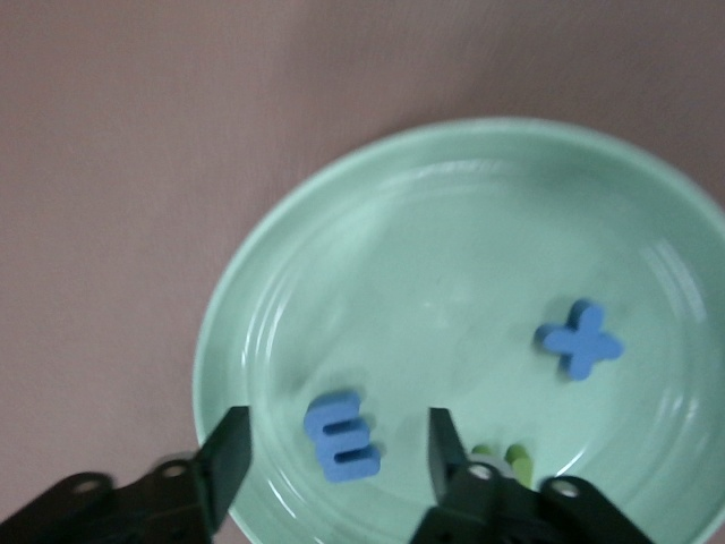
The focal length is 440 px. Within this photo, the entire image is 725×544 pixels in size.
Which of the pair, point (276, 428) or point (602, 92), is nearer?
point (602, 92)

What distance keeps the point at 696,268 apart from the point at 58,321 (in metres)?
0.24

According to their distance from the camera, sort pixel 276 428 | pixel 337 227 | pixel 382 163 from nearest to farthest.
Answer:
pixel 382 163 < pixel 337 227 < pixel 276 428

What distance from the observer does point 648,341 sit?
164 mm

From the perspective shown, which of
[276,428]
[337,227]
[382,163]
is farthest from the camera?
[276,428]

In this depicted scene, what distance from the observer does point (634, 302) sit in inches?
6.31

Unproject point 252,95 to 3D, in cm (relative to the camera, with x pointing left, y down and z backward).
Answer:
(4.0, -6.4, -15.4)

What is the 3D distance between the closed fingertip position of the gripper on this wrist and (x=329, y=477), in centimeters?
2.7

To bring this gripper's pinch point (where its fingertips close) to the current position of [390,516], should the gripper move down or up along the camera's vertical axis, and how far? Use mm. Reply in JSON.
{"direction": "down", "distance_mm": 43}

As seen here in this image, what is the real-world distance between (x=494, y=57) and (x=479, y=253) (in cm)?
6.7

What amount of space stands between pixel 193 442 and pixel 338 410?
0.231ft

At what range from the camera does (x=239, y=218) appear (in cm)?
16.5

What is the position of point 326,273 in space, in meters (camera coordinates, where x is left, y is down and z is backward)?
(0.015, -0.001, -0.164)

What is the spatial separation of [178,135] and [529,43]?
12.7 cm

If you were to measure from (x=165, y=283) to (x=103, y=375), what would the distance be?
0.170 feet

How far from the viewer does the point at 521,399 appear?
17.5 cm

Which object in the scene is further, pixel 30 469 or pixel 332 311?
pixel 30 469

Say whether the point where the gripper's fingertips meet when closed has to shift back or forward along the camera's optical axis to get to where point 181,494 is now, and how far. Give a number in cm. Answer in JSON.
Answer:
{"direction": "back", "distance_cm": 6.2}

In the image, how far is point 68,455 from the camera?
196 mm

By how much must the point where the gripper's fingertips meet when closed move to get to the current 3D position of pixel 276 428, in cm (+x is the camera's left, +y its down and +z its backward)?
(2.7, 0.1, -1.7)

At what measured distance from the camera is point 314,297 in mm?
166

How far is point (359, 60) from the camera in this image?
15.0 centimetres

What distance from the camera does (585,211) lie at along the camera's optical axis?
15.0 cm

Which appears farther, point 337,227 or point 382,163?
point 337,227

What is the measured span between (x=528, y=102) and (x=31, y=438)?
248 millimetres

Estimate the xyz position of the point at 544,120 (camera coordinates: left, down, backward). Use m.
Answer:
(-0.062, -0.054, -0.152)

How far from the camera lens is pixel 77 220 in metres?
0.17
